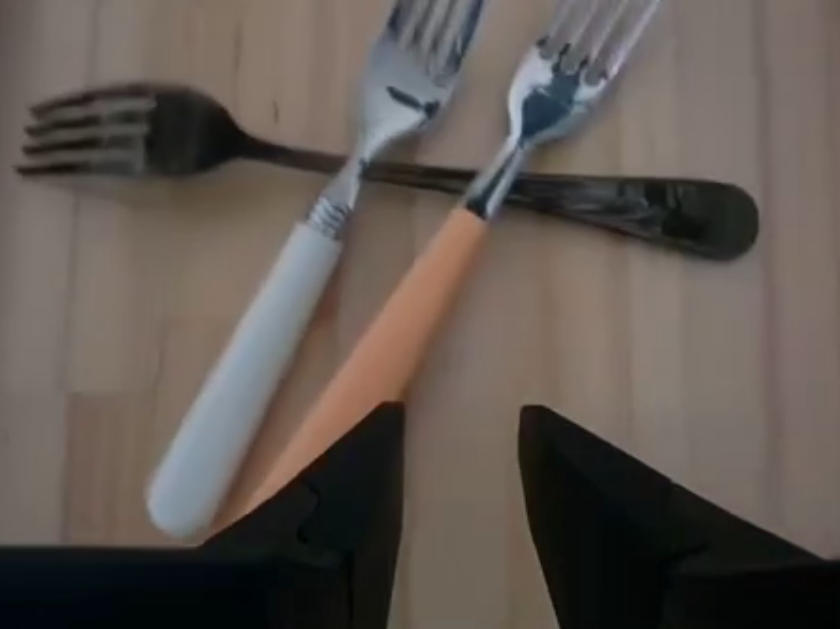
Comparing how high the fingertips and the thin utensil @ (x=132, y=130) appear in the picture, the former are lower.
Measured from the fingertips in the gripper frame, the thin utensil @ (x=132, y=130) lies 8.7 centimeters left, 5.0 centimeters up and 7.3 centimeters forward.
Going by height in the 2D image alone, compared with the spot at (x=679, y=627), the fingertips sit higher.
